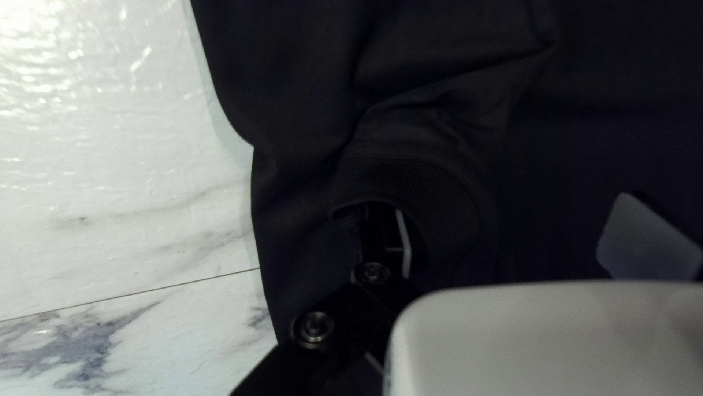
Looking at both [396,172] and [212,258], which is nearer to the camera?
[396,172]

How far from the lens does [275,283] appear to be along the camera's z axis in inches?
7.54

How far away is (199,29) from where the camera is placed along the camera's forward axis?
15.1cm

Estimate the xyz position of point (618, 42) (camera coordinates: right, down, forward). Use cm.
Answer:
(14.7, -8.4, 20.4)

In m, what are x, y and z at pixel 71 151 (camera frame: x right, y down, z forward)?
(-0.112, -0.020, 0.161)

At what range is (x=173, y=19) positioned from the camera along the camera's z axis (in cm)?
15.5

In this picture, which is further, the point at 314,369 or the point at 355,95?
the point at 355,95

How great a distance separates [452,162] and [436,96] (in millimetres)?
34

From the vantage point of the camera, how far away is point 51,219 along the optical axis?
0.167 m

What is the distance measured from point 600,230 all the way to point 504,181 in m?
0.080

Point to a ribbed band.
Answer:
(439, 179)

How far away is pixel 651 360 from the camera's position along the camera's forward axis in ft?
0.212

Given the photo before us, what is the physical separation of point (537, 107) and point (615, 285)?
5.86 inches

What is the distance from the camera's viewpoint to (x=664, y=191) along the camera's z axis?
0.239 meters

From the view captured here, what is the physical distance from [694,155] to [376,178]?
219 mm

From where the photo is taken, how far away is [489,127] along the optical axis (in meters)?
0.175

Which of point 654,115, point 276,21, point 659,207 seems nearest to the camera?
point 659,207

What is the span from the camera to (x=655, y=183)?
236 millimetres
